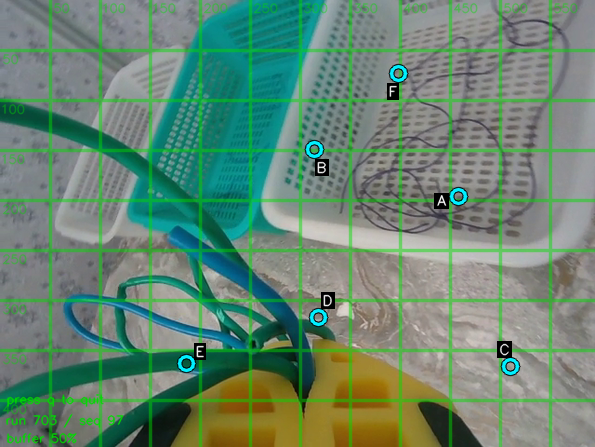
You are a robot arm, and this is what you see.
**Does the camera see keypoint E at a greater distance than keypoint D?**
no

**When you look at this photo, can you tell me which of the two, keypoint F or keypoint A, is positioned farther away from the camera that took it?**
keypoint F

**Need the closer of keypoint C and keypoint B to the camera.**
keypoint C

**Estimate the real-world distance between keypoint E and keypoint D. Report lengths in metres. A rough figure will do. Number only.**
0.35

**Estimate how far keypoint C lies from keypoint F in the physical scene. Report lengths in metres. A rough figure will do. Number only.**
0.34

